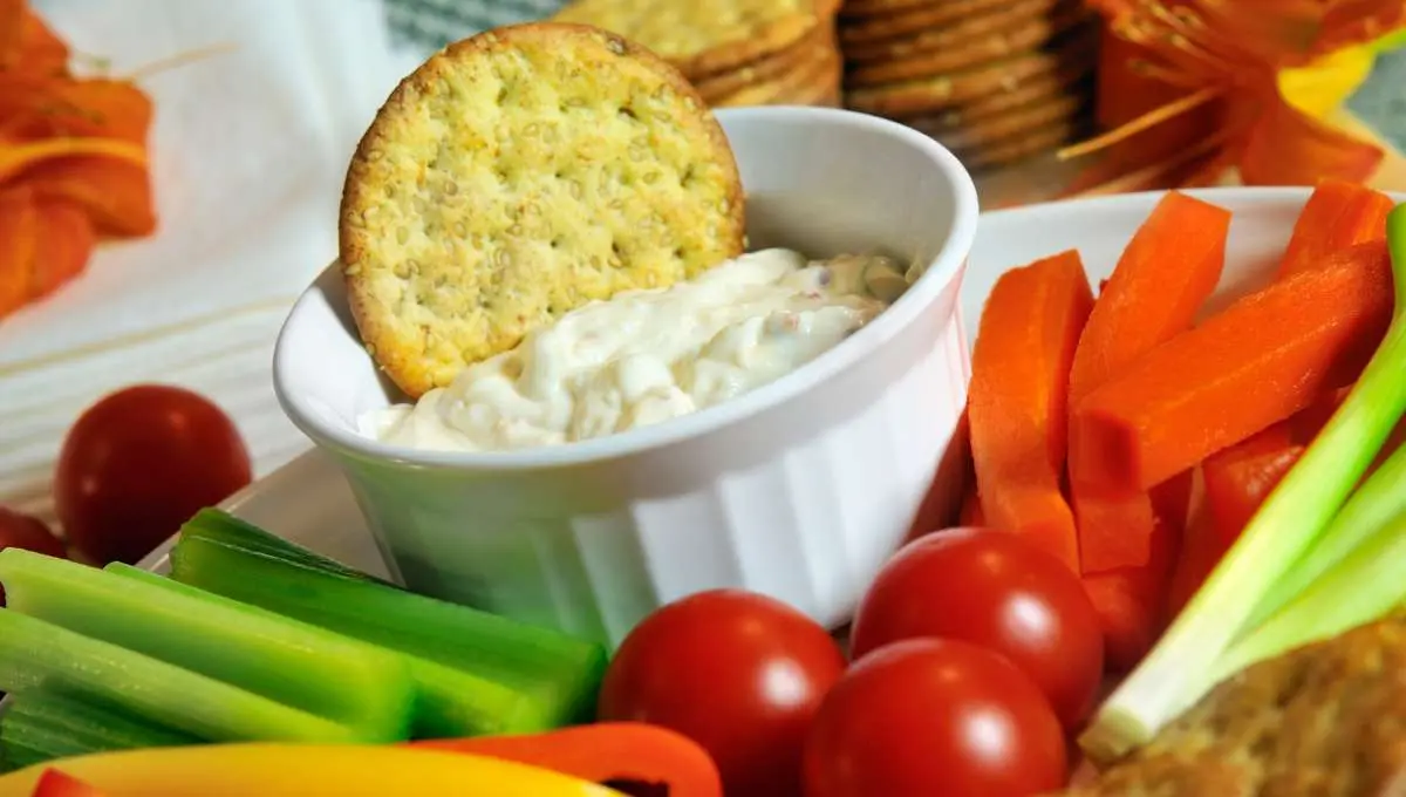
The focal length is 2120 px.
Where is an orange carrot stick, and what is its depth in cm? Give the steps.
Position in the image: (1125, 338)
Opposite edges: (1089, 571), (1179, 195)
Size in pixels = sqrt((1179 - 1089)^2 + (571 - 195)^2) = 387 px
Real size: about 4.8 cm
Distance = focal length * real size / size in pixels = 2120 * 4.8 / 387 = 26.3 cm
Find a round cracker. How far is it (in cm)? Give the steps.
Position in the image: (527, 195)
Opposite edges: (347, 281), (704, 107)
Size in pixels = sqrt((704 - 347)^2 + (281 - 107)^2) = 397 px
Real size: about 5.2 cm
Distance = focal length * real size / size in pixels = 2120 * 5.2 / 397 = 27.8 cm
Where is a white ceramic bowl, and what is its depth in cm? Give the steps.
Position in the image: (708, 467)
Opposite edges: (387, 557), (955, 304)
Size in pixels = sqrt((955 - 387)^2 + (557 - 304)^2) = 622 px
Real size: about 7.4 cm
Distance = focal length * real size / size in pixels = 2120 * 7.4 / 622 = 25.2 cm
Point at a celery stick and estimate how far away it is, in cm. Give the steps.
Position in the image: (408, 625)
Opposite edges: (171, 552), (598, 683)
Size in pixels = sqrt((598 - 171)^2 + (683 - 552)^2) = 447 px
Real size: about 5.1 cm
Distance = focal length * real size / size in pixels = 2120 * 5.1 / 447 = 24.2 cm
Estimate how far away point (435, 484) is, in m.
0.244
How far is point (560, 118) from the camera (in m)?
0.278
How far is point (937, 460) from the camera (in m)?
0.265
